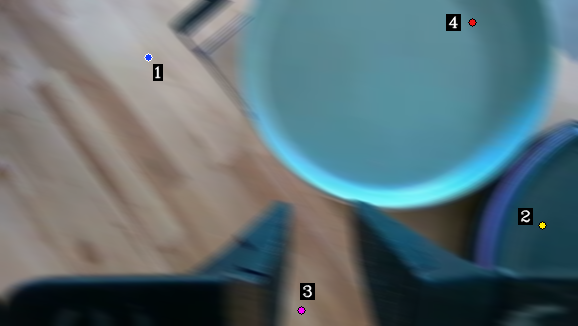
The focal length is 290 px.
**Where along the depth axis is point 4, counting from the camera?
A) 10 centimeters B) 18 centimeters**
B

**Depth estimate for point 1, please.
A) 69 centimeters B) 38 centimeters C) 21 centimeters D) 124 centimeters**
B

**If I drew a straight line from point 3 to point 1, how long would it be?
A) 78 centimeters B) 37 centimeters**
B

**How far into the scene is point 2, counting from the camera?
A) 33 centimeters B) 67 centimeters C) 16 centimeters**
C

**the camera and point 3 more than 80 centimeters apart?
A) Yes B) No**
B

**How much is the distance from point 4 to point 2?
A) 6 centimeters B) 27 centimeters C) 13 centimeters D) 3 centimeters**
C

